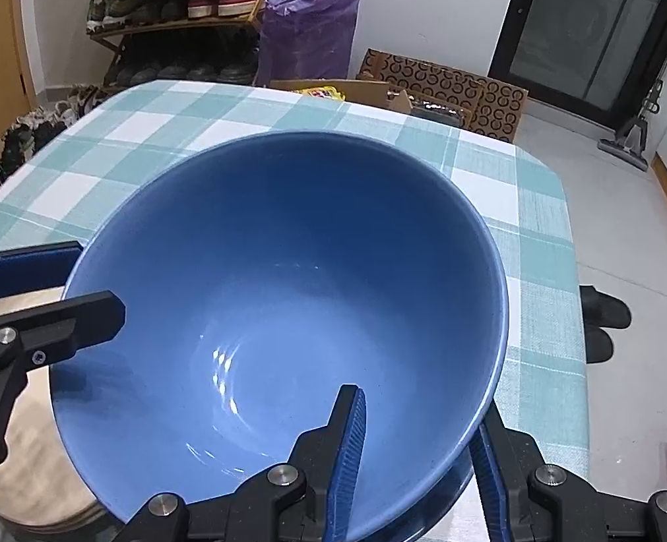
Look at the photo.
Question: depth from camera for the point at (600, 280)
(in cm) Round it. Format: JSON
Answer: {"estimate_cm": 95}

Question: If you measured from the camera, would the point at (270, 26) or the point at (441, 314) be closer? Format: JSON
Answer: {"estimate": "point at (441, 314)"}

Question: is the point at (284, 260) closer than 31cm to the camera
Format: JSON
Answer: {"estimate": true}

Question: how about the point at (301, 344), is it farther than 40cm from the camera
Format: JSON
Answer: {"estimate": false}

